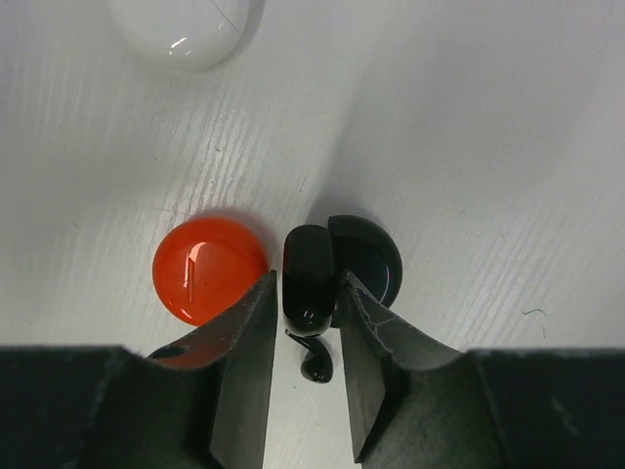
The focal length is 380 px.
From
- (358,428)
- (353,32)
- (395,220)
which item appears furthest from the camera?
(395,220)

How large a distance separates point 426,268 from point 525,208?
4.9cm

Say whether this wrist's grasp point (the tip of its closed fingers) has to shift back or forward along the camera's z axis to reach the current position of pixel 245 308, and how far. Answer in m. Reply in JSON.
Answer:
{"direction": "back", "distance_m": 0.047}

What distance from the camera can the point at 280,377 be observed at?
0.622 ft

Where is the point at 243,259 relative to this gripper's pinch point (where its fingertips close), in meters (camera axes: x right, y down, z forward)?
(-0.026, -0.007, 0.005)

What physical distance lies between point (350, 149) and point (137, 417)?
0.138 metres

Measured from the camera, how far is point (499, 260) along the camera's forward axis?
0.170m

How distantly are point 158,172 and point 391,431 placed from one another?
5.53 inches

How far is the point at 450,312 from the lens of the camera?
0.178 meters

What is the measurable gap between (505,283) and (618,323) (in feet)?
0.194

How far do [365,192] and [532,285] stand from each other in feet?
0.292

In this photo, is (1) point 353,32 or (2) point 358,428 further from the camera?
(1) point 353,32

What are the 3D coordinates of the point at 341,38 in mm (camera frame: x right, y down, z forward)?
(11, -76, 147)

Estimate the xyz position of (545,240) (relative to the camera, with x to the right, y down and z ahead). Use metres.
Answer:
(0.103, 0.002, 0.167)

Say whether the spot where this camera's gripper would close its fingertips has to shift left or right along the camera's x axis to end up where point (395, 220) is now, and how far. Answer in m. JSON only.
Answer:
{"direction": "right", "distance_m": 0.038}

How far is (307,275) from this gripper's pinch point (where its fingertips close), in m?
0.015

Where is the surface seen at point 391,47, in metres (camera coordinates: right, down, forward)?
(0.031, -0.073, 0.148)

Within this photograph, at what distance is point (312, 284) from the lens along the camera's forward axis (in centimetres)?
13.4

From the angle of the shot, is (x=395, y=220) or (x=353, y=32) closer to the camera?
(x=353, y=32)

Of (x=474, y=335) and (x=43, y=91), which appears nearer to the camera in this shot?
(x=43, y=91)

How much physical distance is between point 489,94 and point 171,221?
144mm

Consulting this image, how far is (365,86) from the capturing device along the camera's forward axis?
0.498 ft

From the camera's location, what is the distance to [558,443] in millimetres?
30

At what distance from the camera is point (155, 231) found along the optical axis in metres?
0.170

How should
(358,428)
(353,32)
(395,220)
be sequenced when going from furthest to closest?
(395,220)
(353,32)
(358,428)

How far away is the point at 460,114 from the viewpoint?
0.154 m

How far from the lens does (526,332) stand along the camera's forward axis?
0.180 m
